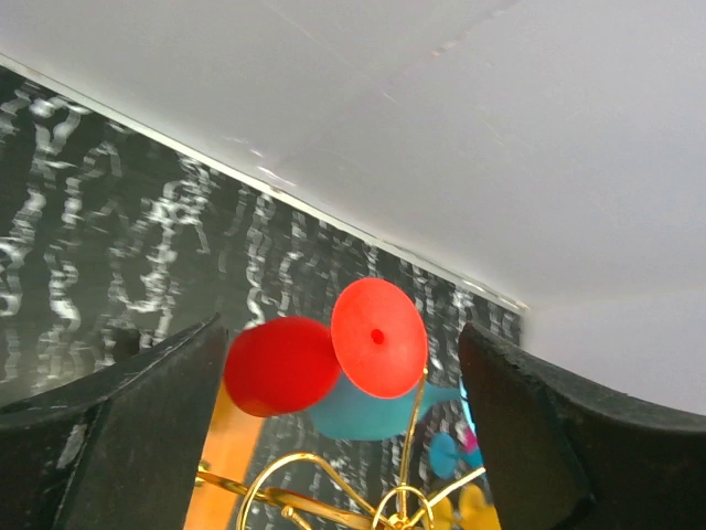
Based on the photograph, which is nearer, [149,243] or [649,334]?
[149,243]

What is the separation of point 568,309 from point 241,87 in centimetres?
90.4

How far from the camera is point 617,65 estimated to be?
0.427m

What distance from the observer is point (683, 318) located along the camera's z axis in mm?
846

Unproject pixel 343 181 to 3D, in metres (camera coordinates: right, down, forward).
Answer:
(-0.002, -0.131, 0.656)

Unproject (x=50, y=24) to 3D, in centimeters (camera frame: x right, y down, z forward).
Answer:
(-30.1, -24.8, 43.6)

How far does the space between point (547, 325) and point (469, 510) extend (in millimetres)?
496

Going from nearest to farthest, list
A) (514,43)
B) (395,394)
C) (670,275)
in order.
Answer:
(395,394)
(514,43)
(670,275)

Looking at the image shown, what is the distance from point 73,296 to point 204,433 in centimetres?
41.0

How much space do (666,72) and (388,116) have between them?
0.941ft

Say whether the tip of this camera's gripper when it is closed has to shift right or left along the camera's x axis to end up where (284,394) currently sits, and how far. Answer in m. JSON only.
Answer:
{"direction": "left", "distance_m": 0.045}

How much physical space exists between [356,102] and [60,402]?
1.593 ft

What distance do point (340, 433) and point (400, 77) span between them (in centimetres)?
37.0

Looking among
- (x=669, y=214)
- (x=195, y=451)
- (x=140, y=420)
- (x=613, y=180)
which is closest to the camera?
(x=140, y=420)

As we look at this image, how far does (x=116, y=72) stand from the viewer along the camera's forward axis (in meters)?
0.486

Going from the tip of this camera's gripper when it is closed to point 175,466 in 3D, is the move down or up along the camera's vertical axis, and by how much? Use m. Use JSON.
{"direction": "down", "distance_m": 0.029}

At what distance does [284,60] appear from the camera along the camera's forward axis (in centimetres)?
45.5

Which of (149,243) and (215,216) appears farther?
(215,216)

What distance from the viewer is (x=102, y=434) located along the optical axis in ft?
0.237

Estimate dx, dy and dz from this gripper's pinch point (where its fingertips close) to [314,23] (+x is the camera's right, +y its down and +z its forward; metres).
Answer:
(-0.027, -0.254, 0.264)

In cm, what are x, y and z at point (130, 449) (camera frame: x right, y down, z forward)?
(-4.1, 3.5, 8.2)

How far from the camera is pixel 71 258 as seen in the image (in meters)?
0.456

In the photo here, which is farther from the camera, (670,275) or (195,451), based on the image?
(670,275)

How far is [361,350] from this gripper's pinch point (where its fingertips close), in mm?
113

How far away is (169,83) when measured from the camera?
1.627 ft

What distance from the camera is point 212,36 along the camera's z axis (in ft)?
1.428

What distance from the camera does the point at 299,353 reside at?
0.322 m
